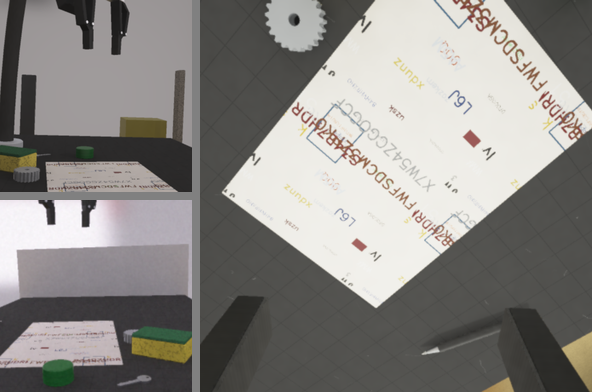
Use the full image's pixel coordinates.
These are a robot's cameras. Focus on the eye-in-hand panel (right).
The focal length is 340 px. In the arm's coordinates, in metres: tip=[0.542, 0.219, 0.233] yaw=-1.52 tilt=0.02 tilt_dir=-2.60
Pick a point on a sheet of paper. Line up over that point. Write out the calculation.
Sheet of paper: at (409, 139)
Spot straight below the gripper: (390, 143)
Offset right in the picture: about 0.018 m
Offset up in the picture: about 0.005 m
Picture right, in the arm's axes = (cos(yaw), sin(yaw)) = (cos(-1.52), sin(-1.52)) = (0.051, -0.999)
Picture up, in the arm's axes = (-sin(yaw), cos(yaw)) = (0.999, 0.051)
Move = offset right * picture right + offset up * picture up = 0.018 * (0.051, -0.999) + 0.005 * (0.999, 0.051) = (0.006, -0.018) m
Goal = tip + move = (0.542, 0.219) + (0.006, -0.018) = (0.548, 0.201) m
Distance to move = sqrt(0.006^2 + (-0.018)^2) = 0.019 m
Lined up before the move (within 0.02 m)? 0.019 < 0.02, so yes
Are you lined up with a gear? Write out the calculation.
Gear: at (286, 23)
Spot straight below the gripper: (390, 143)
Offset right in the picture: about -0.084 m
Offset up in the picture: about 0.095 m
Picture right, in the arm's axes = (cos(yaw), sin(yaw)) = (cos(-1.52), sin(-1.52)) = (0.051, -0.999)
Picture up, in the arm's axes = (-sin(yaw), cos(yaw)) = (0.999, 0.051)
Move = offset right * picture right + offset up * picture up = -0.084 * (0.051, -0.999) + 0.095 * (0.999, 0.051) = (0.091, 0.089) m
Goal = tip + move = (0.542, 0.219) + (0.091, 0.089) = (0.633, 0.308) m
Distance to move = sqrt(0.091^2 + 0.089^2) = 0.127 m
Lined up (within 0.02 m)? 0.127 >= 0.02, so no
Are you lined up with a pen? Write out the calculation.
Pen: at (466, 338)
Spot straight below the gripper: (390, 143)
Offset right in the picture: about 0.099 m
Offset up in the picture: about -0.228 m
Picture right, in the arm's axes = (cos(yaw), sin(yaw)) = (cos(-1.52), sin(-1.52)) = (0.051, -0.999)
Picture up, in the arm's axes = (-sin(yaw), cos(yaw)) = (0.999, 0.051)
Move = offset right * picture right + offset up * picture up = 0.099 * (0.051, -0.999) + (-0.228) * (0.999, 0.051) = (-0.223, -0.111) m
Goal = tip + move = (0.542, 0.219) + (-0.223, -0.111) = (0.319, 0.108) m
Distance to move = sqrt((-0.223)^2 + (-0.111)^2) = 0.249 m
Lined up (within 0.02 m)? 0.249 >= 0.02, so no
